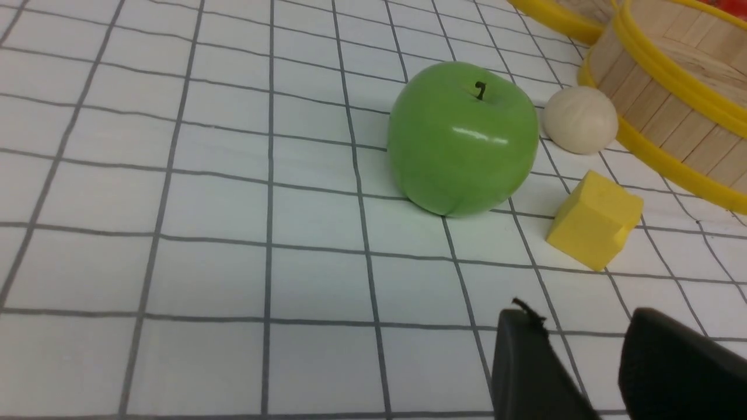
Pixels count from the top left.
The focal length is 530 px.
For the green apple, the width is 8 centimetres.
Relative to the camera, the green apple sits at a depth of 25 centimetres.
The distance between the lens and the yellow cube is 28 centimetres.
